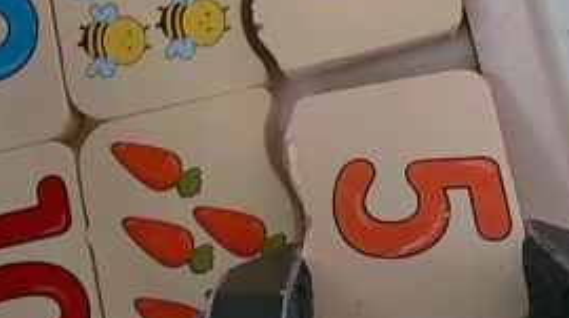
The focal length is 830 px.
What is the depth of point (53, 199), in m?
0.115
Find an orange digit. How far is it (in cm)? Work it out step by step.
Pixel: (395, 241)
Endpoints: (423, 161), (423, 251)
Span in the image = 251 - 161 = 90 px
Actual span ~ 1.2 cm
Distance = focal length * actual span / span in the image = 830 * 1.2 / 90 = 11.1 cm
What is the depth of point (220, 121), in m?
0.114
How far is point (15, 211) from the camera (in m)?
0.116
